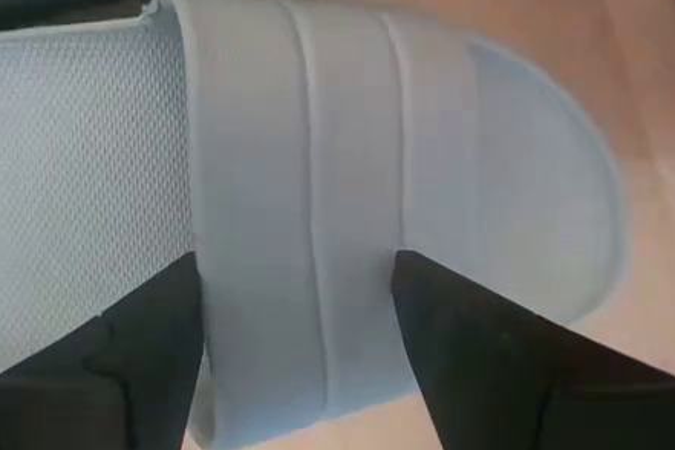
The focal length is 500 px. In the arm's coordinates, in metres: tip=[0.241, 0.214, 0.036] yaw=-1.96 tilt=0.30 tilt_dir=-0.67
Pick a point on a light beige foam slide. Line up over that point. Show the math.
Light beige foam slide: at (282, 190)
Where the gripper would land: (312, 272)
Gap right in the picture ~ -0.007 m
Gap up in the picture ~ 0.018 m
Picture right, in the arm's axes = (cos(yaw), sin(yaw)) = (cos(-1.96), sin(-1.96)) = (-0.379, -0.925)
Picture up, in the arm's axes = (-sin(yaw), cos(yaw)) = (0.925, -0.379)
Move = gap right * picture right + gap up * picture up = -0.007 * (-0.379, -0.925) + 0.018 * (0.925, -0.379) = (0.019, 0.000) m
Goal = tip + move = (0.241, 0.214) + (0.019, 0.000) = (0.260, 0.214) m
Distance to move = sqrt(0.019**2 + 0.000**2) = 0.019 m
Lined up to begin with (within 0.02 m)? 0.019 < 0.02, so yes
